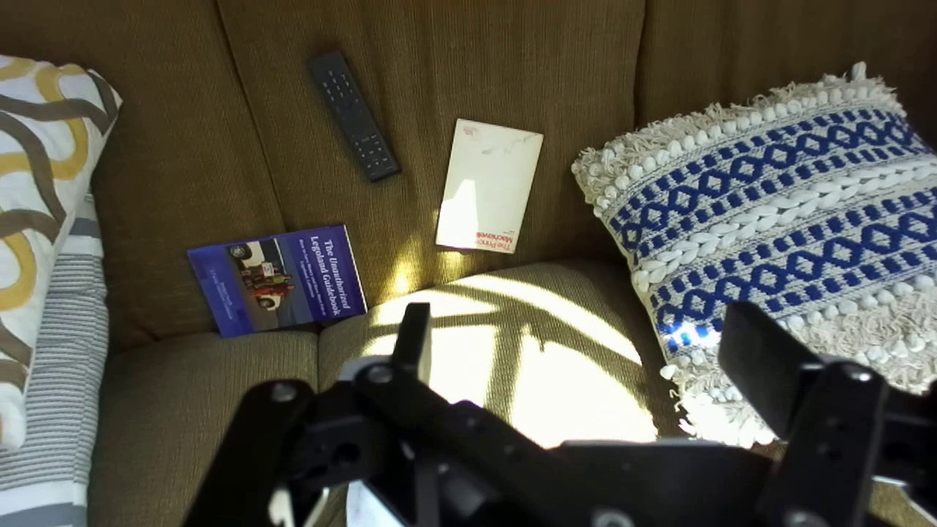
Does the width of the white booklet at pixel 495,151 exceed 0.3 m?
no

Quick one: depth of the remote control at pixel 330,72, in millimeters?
Its depth is about 681 mm.

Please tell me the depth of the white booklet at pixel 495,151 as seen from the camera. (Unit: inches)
About 30.0 in from the camera.

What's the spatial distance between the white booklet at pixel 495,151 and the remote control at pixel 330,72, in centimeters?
About 24.3 cm apart.

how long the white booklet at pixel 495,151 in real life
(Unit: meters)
That's around 0.186 m.

